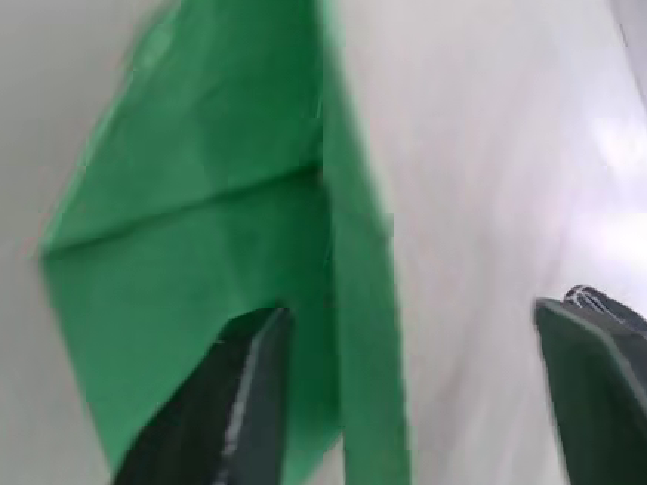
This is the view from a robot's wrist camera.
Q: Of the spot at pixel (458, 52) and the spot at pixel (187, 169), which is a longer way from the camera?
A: spot at pixel (458, 52)
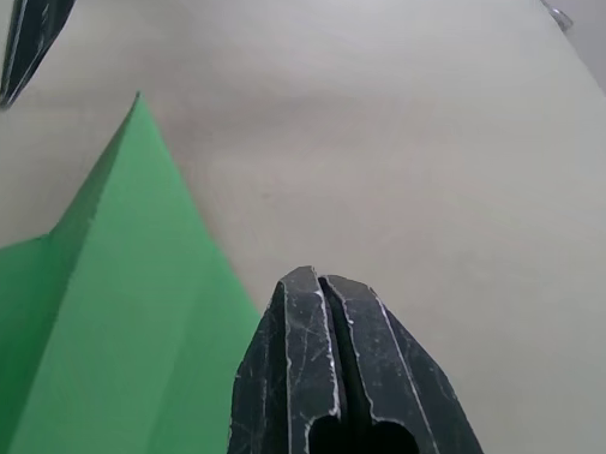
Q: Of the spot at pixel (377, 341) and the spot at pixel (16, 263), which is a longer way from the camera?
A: spot at pixel (16, 263)
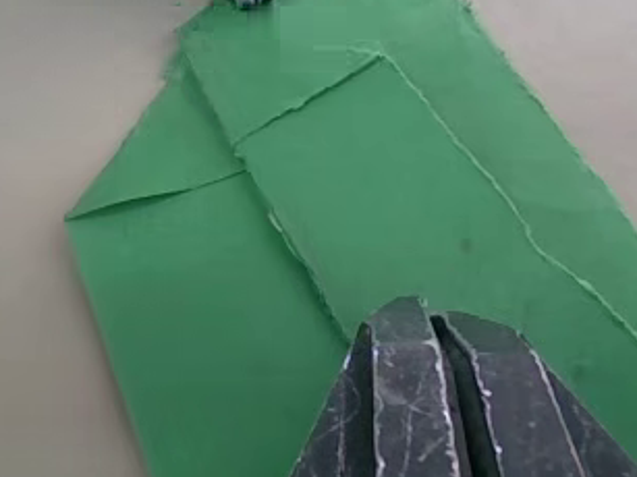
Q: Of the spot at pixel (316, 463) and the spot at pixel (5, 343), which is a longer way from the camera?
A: spot at pixel (5, 343)
